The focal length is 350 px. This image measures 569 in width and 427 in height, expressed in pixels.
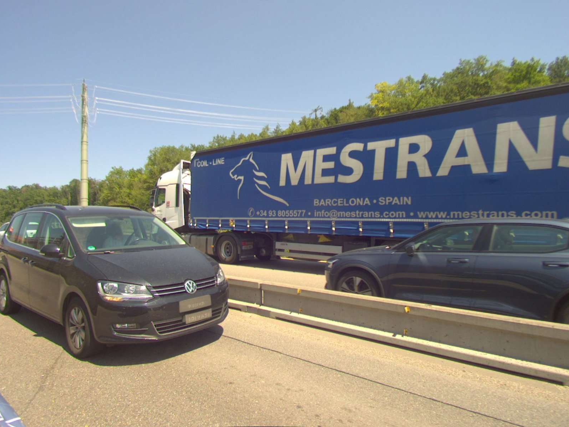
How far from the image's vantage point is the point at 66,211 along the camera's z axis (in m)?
5.34

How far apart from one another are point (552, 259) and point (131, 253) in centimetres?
502

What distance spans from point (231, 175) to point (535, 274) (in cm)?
929

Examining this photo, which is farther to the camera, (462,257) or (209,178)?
(209,178)

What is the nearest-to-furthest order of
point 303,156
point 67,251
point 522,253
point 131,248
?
1. point 522,253
2. point 67,251
3. point 131,248
4. point 303,156

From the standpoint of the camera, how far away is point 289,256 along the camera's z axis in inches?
451

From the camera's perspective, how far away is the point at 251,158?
11353 mm

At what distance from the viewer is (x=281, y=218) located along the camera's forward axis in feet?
34.6

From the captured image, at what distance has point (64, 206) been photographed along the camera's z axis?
19.8ft

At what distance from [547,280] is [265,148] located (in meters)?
8.25

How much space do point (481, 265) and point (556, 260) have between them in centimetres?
72

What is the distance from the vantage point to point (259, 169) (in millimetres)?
11172

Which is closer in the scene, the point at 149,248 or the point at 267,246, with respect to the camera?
the point at 149,248

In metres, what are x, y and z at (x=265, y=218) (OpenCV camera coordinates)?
(-0.62, 0.15, 10.98)

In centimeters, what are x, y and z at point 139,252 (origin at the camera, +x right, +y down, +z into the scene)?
(-196, 51, 466)

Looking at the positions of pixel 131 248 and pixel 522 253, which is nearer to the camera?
pixel 522 253

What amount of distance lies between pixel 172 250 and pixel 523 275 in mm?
4430

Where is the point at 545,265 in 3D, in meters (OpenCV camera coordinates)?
(2.89, 0.56, 4.11)

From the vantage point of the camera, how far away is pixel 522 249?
13.6 ft

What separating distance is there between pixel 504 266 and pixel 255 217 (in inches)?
306

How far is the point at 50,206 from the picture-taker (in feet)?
19.9

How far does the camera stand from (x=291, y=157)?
1037cm

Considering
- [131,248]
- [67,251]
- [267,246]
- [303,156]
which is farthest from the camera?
[267,246]
